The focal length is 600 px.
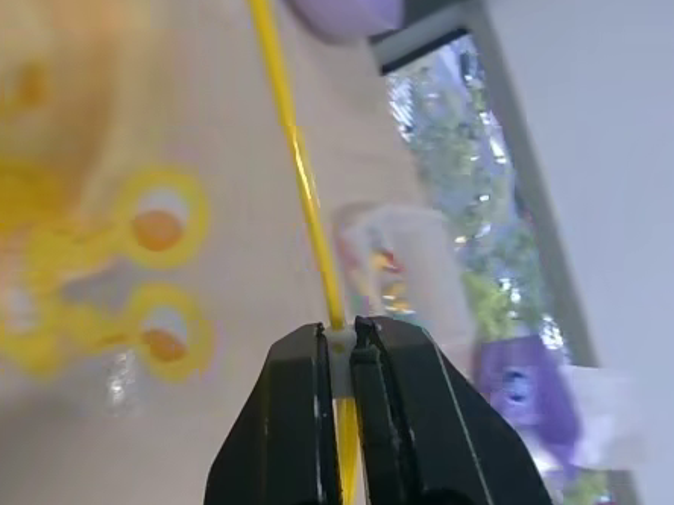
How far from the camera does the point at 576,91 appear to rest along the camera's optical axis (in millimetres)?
648

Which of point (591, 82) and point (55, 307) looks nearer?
point (55, 307)

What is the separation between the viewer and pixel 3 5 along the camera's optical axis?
0.191m

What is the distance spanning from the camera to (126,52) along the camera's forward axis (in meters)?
0.232

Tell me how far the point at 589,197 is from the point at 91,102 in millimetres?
569

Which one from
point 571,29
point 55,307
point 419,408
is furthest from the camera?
point 571,29

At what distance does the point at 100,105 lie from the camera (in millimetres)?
214

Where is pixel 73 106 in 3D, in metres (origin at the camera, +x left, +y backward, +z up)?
(0.091, -0.203, 0.050)

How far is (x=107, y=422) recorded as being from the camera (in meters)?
0.182

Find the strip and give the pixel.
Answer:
(308, 199)

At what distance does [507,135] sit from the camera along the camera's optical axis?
699 mm

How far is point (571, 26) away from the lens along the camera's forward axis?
0.638 m

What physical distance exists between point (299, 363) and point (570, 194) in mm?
641

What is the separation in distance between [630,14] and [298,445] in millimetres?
669

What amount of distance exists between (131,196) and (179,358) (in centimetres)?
6.2

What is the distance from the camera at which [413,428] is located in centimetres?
6.7

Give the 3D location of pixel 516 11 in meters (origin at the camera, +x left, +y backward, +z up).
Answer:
(-0.184, -0.645, 0.247)

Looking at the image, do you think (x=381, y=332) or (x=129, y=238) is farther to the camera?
(x=129, y=238)
